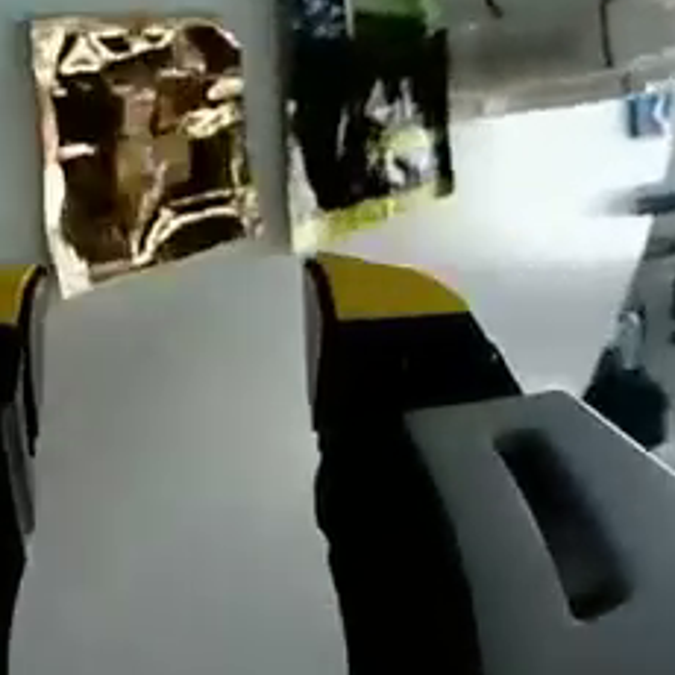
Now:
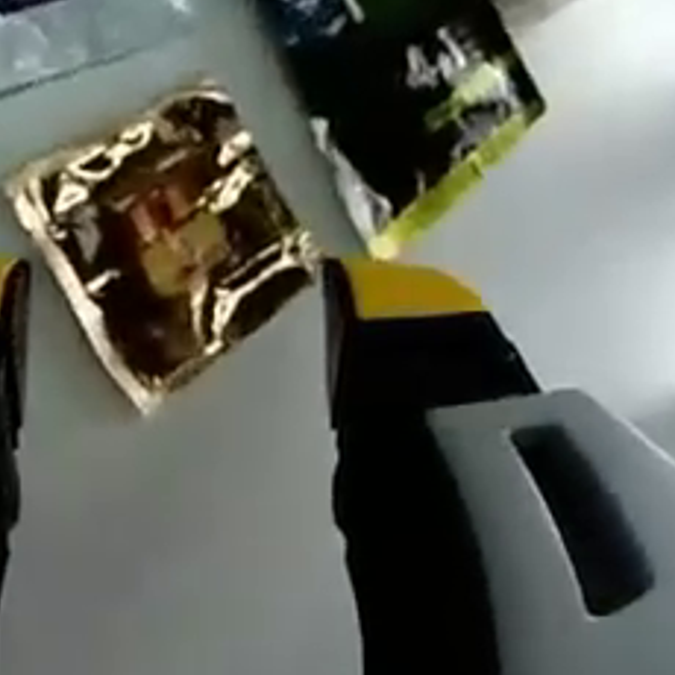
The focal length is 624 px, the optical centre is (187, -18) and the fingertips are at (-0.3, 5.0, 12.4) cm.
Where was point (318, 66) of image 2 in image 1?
[307, 57]
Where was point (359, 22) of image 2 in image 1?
[349, 38]
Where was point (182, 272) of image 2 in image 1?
[144, 177]
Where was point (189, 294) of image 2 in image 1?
[140, 201]
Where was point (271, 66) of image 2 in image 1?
[271, 38]
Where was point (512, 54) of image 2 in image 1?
[444, 132]
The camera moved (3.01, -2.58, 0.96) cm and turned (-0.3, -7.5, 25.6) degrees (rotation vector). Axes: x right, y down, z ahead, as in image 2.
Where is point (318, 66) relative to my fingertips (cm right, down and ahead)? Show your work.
Match in image 1: (307, 57)
Lens distortion: small
Corrected for the turn = (307, 57) rotated by (0.3, 7.5, -25.6) degrees = (413, -23)
Parallax in x = 413 - 318 = 95 px
Pixels from centre = 413 - 187 = 226 px
Depth = (focal length * move right - pixels from centre * move ahead) / parallax = (624 * 3.01 - 226 * 0.96) / 95 = (1878.24 - 216.96) / 95 = 1661.28 / 95 = 17.5 cm
Right of the camera = (x - centre x) * depth / focal length = (318 - 187) * 17.5 / 624 = 3.7 cm
Down from the camera = (y - centre y) * depth / focal length = (66 - (-18)) * 17.5 / 624 = 2.4 cm
From the fingertips = (right, down, depth) - fingertips = (3.7, 2.4, 17.5) - (-0.3, 5.0, 12.4) = (4.0, -2.6, 5.1) cm
If I closed now, would that point be between the fingertips? no
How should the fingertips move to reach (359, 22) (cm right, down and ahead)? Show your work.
Match in image 1: (349, 38)
Lens distortion: small
Corrected for the turn = (349, 38) rotated by (0.3, 7.5, -25.6) degrees = (445, -60)
Parallax in x = 445 - 359 = 86 px
Pixels from centre = 445 - 187 = 258 px
Depth = (focal length * move right - pixels from centre * move ahead) / parallax = (624 * 3.01 - 258 * 0.96) / 86 = (1878.24 - 247.68) / 86 = 1630.56 / 86 = 19.0 cm
Right of the camera ≈ 5.4 cm
Down from the camera ≈ 1.2 cm
From the fingertips = (right, down, depth) - fingertips = (5.4, 1.2, 19.0) - (-0.3, 5.0, 12.4) = (5.7, -3.8, 6.6) cm
If I closed now, would that point be between the fingertips? no
